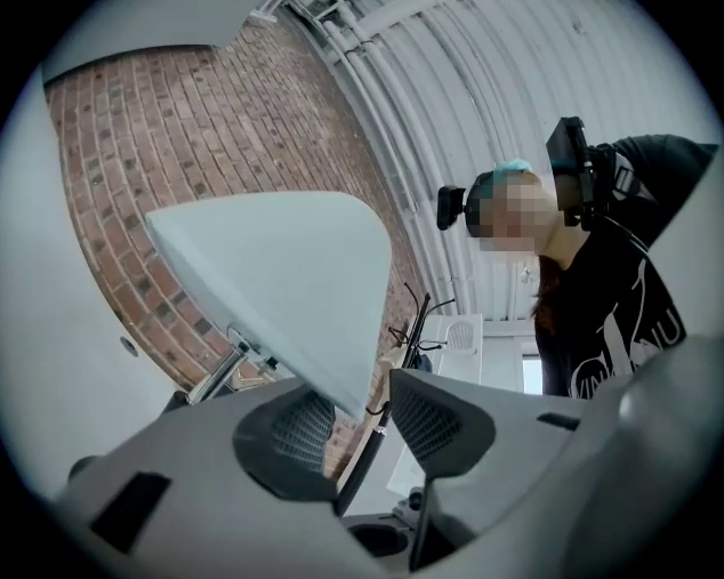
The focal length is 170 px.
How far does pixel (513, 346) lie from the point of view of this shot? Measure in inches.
71.2 inches
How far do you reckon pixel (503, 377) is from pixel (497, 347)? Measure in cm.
45.3 centimeters
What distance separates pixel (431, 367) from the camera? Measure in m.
0.696 meters
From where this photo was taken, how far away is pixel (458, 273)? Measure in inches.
63.4 inches
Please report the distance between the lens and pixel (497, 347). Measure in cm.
194.3 centimeters
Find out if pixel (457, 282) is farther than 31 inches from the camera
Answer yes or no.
Yes
